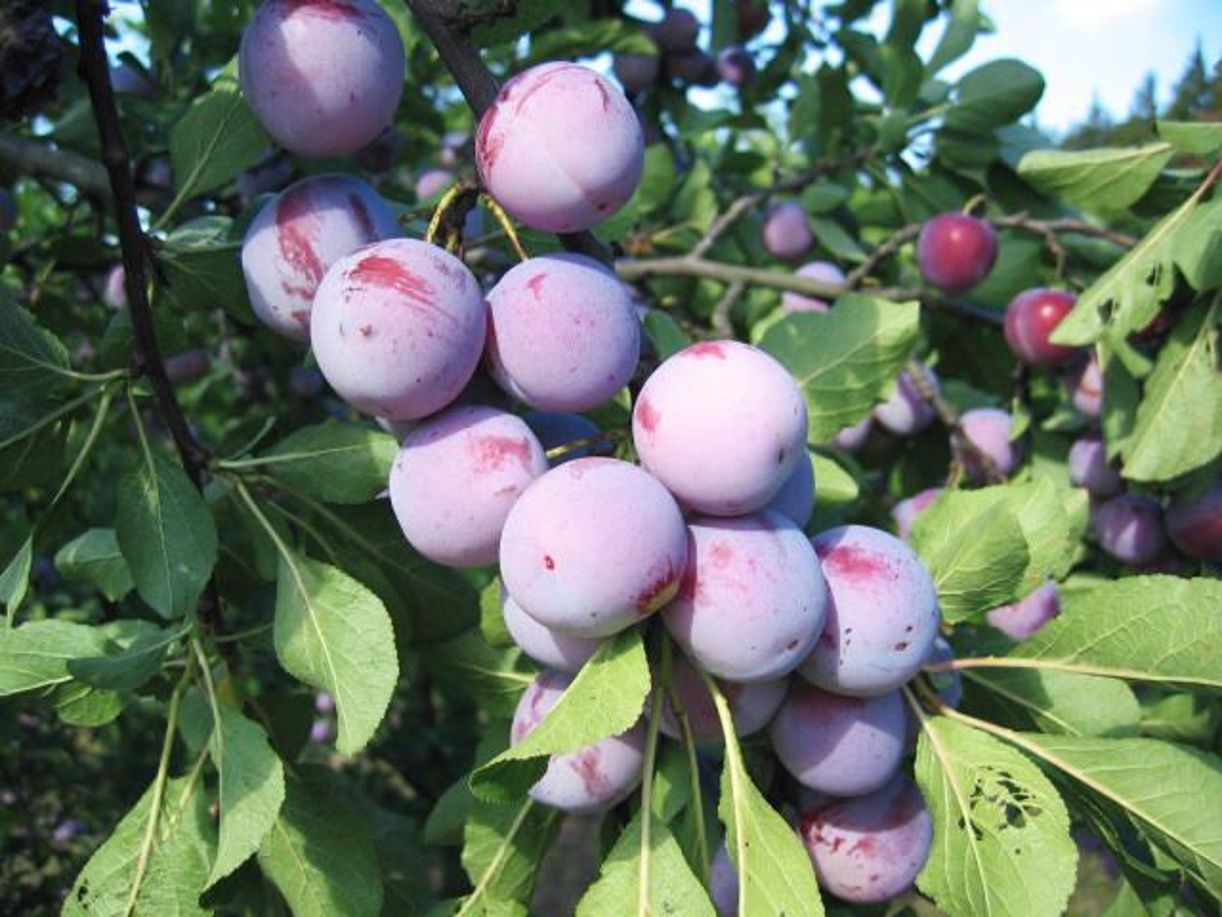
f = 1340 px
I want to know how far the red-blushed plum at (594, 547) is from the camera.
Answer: 28.0 centimeters
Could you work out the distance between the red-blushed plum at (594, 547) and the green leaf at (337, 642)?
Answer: 8.0 centimeters
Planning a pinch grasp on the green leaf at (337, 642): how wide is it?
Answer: 2.8 centimeters
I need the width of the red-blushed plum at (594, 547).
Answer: 4.1 centimeters
